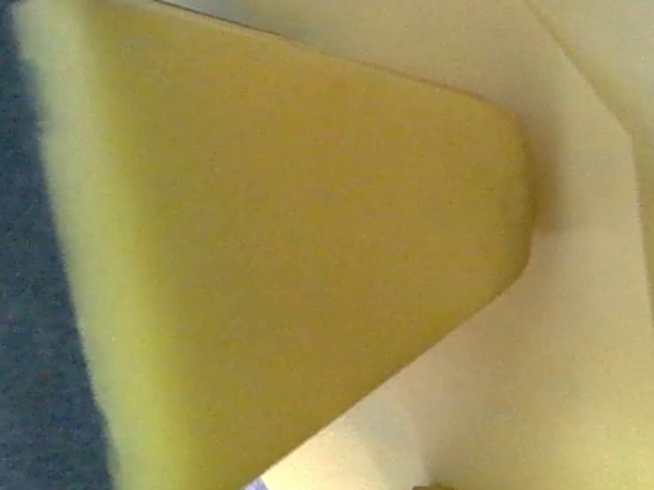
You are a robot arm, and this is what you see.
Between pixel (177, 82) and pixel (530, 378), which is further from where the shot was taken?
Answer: It's pixel (530, 378).
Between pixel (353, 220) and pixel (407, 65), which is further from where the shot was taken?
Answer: It's pixel (407, 65).
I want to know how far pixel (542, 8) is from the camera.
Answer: Maybe 66 millimetres.
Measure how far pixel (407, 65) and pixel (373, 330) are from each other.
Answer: About 39 millimetres.
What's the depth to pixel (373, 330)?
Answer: Roughly 51 millimetres from the viewpoint.
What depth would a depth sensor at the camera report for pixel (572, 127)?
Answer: Its depth is about 65 millimetres.
